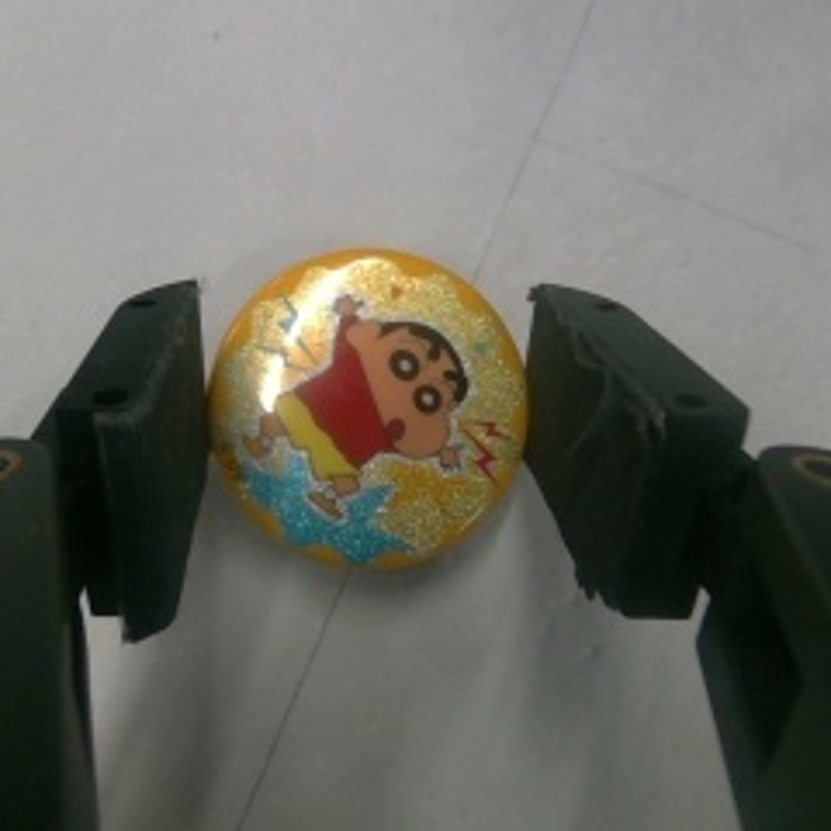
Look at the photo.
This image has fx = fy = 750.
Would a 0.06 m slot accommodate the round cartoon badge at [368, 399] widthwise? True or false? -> True.
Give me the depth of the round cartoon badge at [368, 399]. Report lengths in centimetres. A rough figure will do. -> 9 cm.
